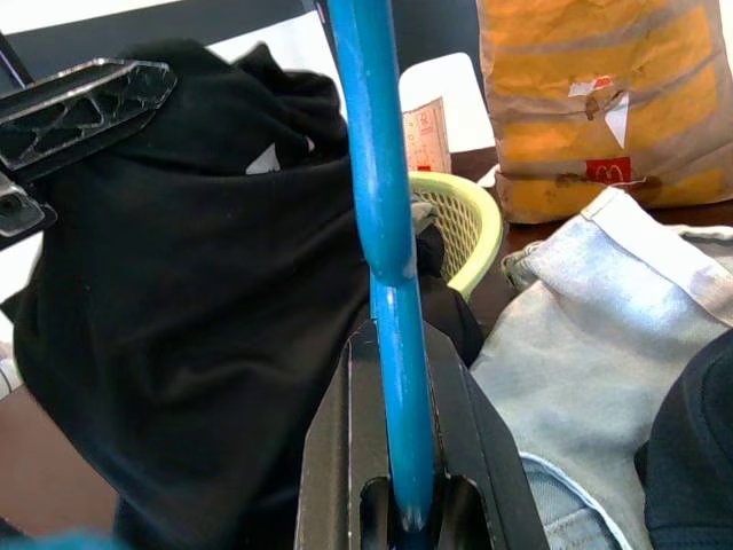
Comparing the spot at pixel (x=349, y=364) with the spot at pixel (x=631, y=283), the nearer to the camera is the spot at pixel (x=349, y=364).
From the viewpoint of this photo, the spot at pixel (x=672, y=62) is 33.9 cm away.
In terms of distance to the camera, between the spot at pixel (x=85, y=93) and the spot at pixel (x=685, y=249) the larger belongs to the spot at pixel (x=685, y=249).
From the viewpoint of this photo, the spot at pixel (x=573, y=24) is 31.6 cm away.
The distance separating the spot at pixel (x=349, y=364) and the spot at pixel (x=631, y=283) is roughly 24.6 cm.
